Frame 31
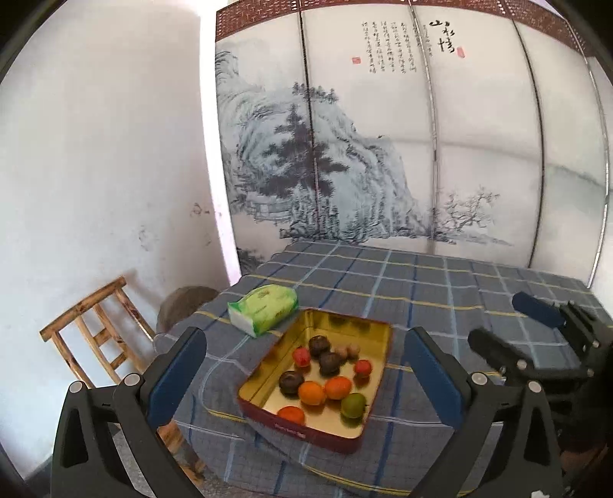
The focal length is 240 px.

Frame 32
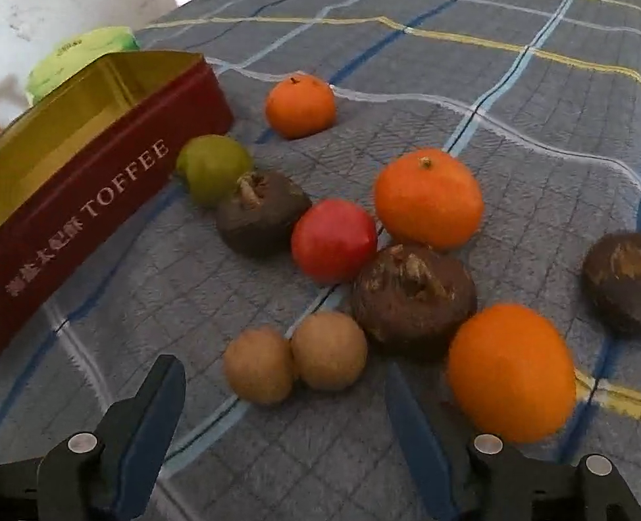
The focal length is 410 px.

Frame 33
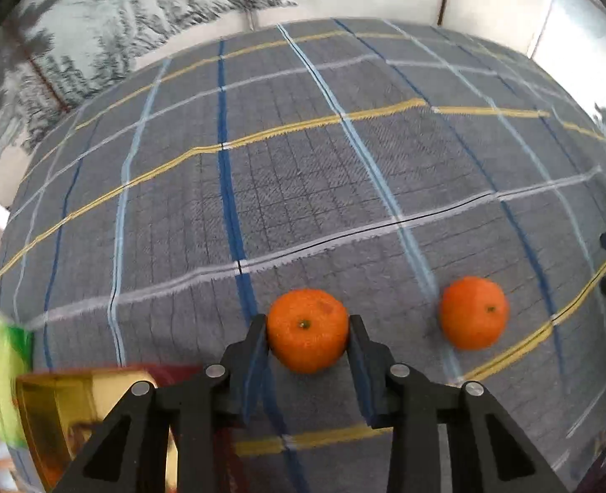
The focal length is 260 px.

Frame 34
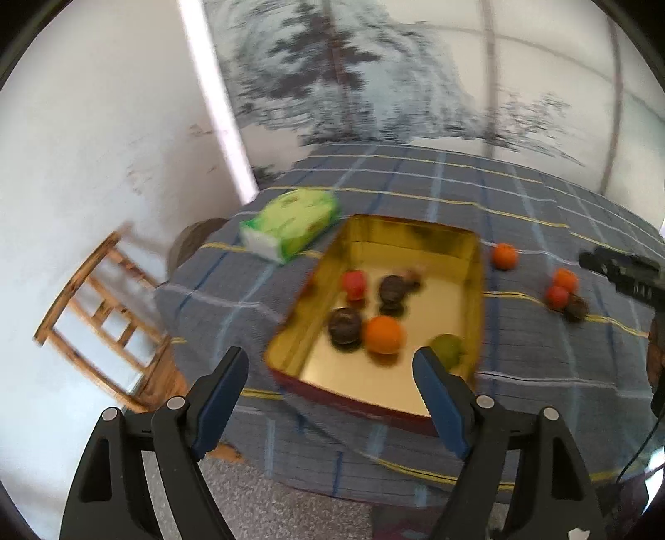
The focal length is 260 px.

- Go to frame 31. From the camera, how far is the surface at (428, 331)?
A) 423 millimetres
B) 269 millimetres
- A
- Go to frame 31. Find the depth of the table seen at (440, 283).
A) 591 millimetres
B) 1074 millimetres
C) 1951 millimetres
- A
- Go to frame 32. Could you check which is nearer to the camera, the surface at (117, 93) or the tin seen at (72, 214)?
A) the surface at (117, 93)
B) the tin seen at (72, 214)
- B
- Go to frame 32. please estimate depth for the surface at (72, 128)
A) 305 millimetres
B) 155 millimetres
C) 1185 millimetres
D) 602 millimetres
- A
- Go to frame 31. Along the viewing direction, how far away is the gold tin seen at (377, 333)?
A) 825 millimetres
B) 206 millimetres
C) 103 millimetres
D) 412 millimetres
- D
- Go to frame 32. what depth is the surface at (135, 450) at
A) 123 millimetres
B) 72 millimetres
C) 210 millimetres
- B
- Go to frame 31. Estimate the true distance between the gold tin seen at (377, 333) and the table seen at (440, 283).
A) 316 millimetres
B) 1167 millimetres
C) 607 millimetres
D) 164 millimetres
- A
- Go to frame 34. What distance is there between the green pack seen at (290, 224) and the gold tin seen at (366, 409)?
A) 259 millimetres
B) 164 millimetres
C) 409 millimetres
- A
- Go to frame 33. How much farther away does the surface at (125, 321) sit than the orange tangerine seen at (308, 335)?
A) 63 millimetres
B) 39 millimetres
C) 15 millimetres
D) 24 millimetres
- B
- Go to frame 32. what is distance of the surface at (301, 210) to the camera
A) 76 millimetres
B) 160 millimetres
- B
